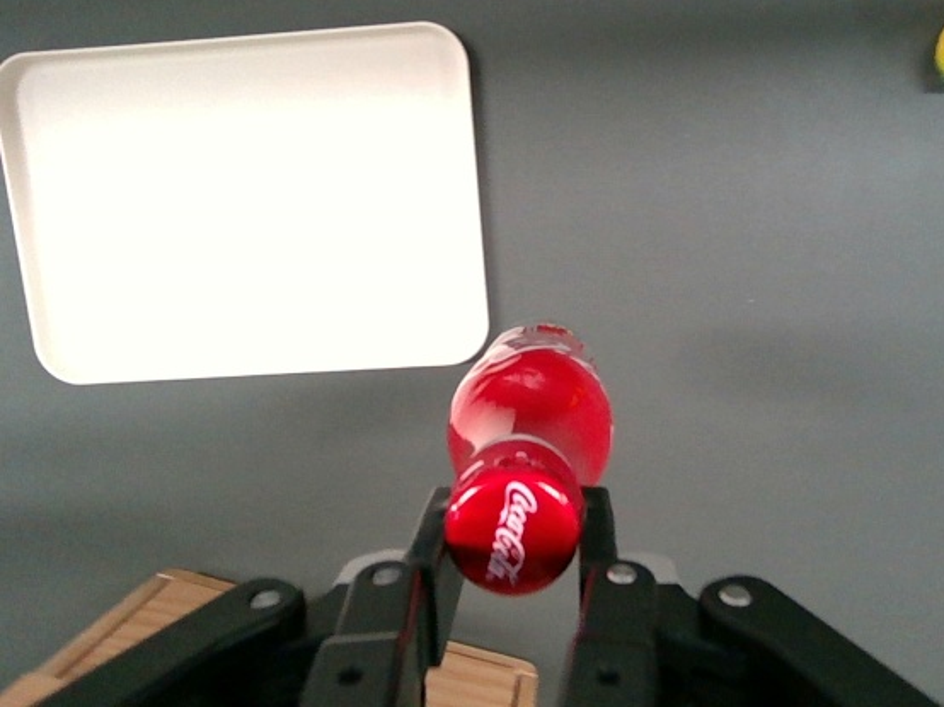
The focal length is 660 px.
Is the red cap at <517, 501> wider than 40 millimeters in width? no
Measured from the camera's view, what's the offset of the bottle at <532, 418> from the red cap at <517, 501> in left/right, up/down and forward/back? right 2 millimeters, up 9 millimeters and forward 40 millimeters
